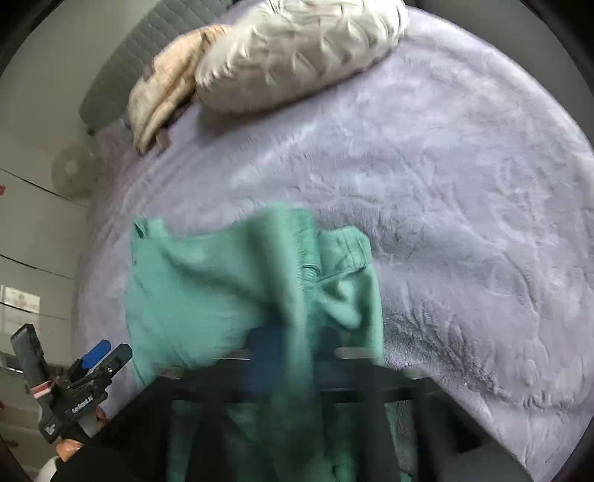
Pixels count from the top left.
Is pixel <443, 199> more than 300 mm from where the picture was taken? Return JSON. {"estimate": false}
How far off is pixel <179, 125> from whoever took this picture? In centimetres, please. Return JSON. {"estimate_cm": 48.4}
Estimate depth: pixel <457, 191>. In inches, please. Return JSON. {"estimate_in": 5.3}
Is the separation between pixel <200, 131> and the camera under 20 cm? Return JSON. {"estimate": false}
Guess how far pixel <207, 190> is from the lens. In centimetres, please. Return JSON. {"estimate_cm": 30.7}
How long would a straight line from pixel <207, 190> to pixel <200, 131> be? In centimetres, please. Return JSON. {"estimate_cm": 20.1}
